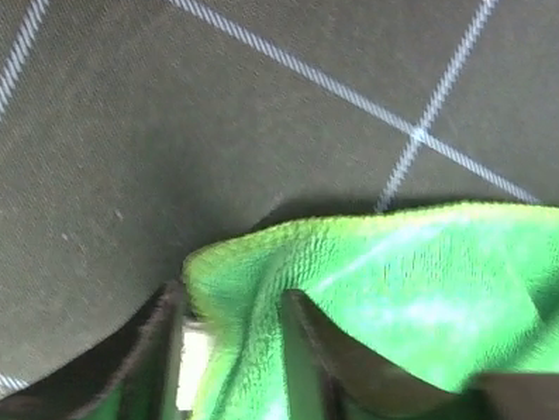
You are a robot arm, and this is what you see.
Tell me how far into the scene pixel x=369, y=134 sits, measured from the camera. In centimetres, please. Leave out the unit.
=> 15.8
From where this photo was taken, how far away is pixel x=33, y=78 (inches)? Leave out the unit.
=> 5.0
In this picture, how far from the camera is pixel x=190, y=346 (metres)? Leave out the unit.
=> 0.152
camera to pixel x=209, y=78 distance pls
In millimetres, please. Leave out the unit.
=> 140
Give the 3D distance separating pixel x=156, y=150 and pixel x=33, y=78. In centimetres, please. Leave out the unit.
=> 3.3
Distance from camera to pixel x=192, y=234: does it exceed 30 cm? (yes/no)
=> No.
